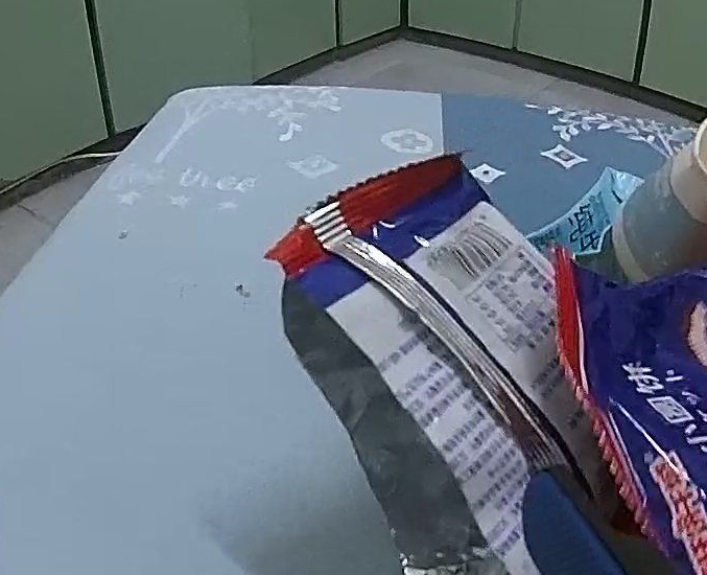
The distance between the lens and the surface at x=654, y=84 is 1914 millimetres.
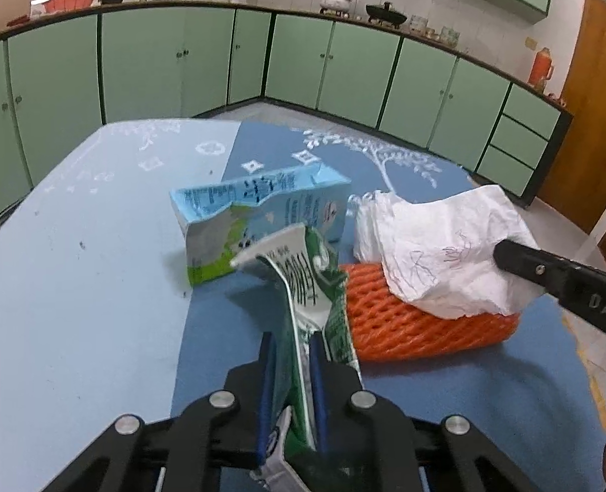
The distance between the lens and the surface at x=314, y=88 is 1965 millimetres.
